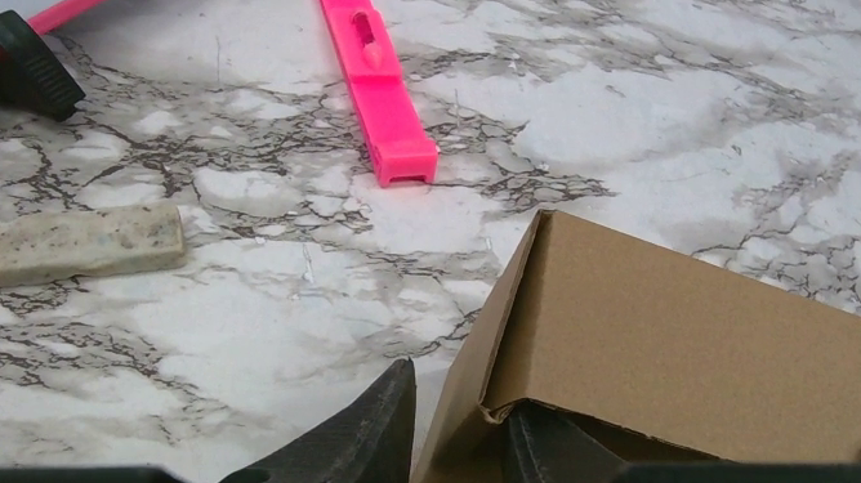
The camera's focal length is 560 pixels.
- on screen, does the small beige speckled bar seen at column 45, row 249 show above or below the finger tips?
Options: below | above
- above
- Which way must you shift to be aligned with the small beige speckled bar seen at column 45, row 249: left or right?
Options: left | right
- left
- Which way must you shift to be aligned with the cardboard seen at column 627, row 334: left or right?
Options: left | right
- right
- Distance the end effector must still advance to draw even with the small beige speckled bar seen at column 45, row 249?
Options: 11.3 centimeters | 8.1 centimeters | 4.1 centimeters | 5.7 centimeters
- 4.1 centimeters
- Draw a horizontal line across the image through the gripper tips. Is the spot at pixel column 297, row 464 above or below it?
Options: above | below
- below
